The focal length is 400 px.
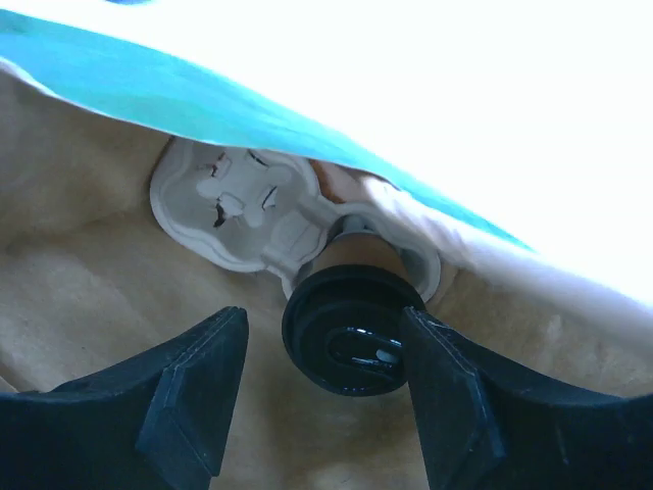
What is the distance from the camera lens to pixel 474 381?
76 millimetres

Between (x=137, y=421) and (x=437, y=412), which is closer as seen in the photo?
(x=137, y=421)

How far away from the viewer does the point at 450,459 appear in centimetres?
8.7

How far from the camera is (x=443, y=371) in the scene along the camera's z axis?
0.093 meters

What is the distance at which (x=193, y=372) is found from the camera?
0.087 meters

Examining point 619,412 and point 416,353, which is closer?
point 619,412

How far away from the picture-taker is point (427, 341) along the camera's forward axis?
108 millimetres

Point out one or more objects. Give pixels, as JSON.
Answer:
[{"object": "takeout coffee", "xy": [352, 332]}]

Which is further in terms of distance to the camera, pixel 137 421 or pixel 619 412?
pixel 137 421

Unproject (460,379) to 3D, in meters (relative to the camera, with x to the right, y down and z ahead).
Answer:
(0.027, 0.027, 0.080)

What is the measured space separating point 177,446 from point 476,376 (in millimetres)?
61

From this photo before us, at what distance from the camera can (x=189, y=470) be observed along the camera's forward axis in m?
0.085

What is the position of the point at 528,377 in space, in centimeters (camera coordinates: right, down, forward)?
(4.0, 2.6, 7.9)

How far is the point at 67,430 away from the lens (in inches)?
1.84

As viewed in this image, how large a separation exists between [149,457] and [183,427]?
1.5cm

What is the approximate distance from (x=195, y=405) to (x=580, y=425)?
0.074 meters

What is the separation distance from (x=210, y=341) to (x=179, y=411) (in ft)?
0.082

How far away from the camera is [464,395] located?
78mm
